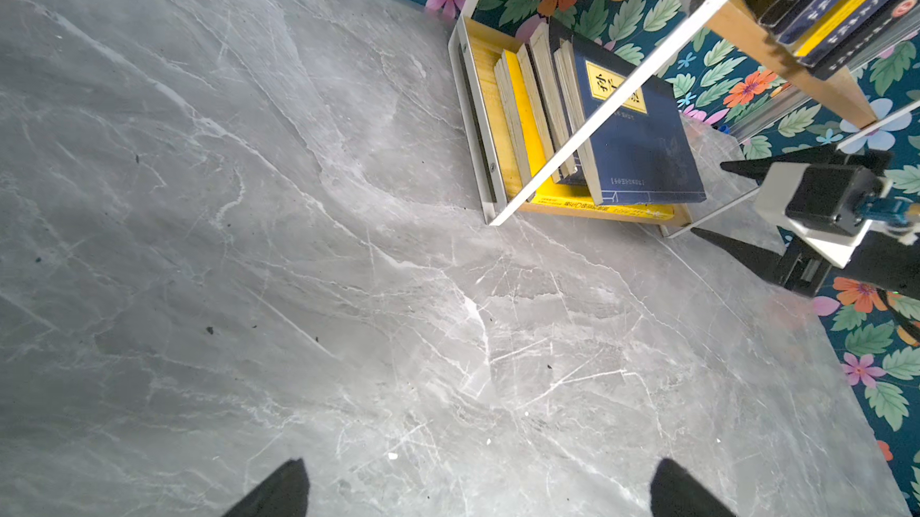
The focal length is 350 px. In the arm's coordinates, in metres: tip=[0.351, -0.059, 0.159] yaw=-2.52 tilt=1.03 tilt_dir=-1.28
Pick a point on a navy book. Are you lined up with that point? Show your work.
Navy book: at (641, 168)
Where the gripper would land if it went straight down: (360, 482)
Offset right in the picture ~ 0.207 m
Offset up in the picture ~ 0.244 m
Picture right, in the arm's axes = (cos(yaw), sin(yaw)) = (cos(-2.52), sin(-2.52)) = (-0.813, -0.582)
Picture up, in the arm's axes = (-sin(yaw), cos(yaw)) = (0.582, -0.813)
Move = offset right * picture right + offset up * picture up = 0.207 * (-0.813, -0.582) + 0.244 * (0.582, -0.813) = (-0.026, -0.319) m
Goal = tip + move = (0.351, -0.059) + (-0.026, -0.319) = (0.325, -0.378) m
Length of the move = sqrt((-0.026)**2 + (-0.319)**2) = 0.320 m
Lined up (within 0.02 m)? 0.320 >= 0.02, so no
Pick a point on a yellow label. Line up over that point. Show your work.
Yellow label: at (599, 76)
Where the gripper would land if it went straight down: (360, 482)
Offset right in the picture ~ 0.140 m
Offset up in the picture ~ 0.296 m
Picture right, in the arm's axes = (cos(yaw), sin(yaw)) = (cos(-2.52), sin(-2.52)) = (-0.813, -0.582)
Picture up, in the arm's axes = (-sin(yaw), cos(yaw)) = (0.582, -0.813)
Move = offset right * picture right + offset up * picture up = 0.140 * (-0.813, -0.582) + 0.296 * (0.582, -0.813) = (0.058, -0.322) m
Goal = tip + move = (0.351, -0.059) + (0.058, -0.322) = (0.409, -0.381) m
Length of the move = sqrt(0.058**2 + (-0.322)**2) = 0.327 m
Already lined up (within 0.02 m)? 0.327 >= 0.02, so no
